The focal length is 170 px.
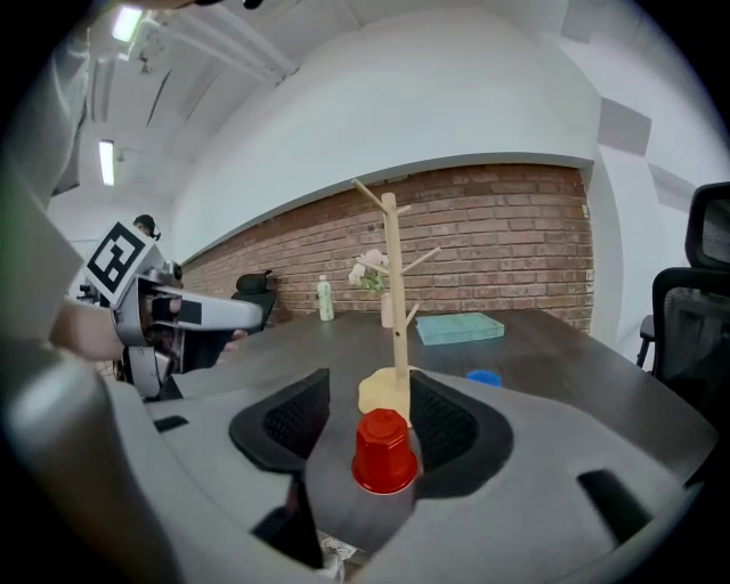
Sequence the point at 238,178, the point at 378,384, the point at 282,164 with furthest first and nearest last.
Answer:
the point at 238,178 > the point at 282,164 > the point at 378,384

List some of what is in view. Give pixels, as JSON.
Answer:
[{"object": "red cup", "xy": [386, 449]}]

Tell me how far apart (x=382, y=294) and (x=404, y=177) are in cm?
60.9

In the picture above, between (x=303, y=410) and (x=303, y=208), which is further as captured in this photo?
(x=303, y=208)

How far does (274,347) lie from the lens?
0.518 meters

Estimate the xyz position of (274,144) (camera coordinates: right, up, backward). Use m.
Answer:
(-0.652, 1.024, -0.935)

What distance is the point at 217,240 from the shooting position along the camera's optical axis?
141.1 cm

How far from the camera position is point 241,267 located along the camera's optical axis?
1.419 m

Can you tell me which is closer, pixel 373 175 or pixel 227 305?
pixel 227 305

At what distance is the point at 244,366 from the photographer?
0.389 m

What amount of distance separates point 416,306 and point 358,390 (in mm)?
190

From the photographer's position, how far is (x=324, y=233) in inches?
39.02

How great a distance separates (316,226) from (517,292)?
113.1 cm

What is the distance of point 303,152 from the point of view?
0.837m

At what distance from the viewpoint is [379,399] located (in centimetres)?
25.3

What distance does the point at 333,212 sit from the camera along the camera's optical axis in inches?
37.47

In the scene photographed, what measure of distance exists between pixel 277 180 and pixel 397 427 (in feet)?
4.260

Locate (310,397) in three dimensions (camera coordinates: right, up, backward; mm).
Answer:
(-30, -60, -82)
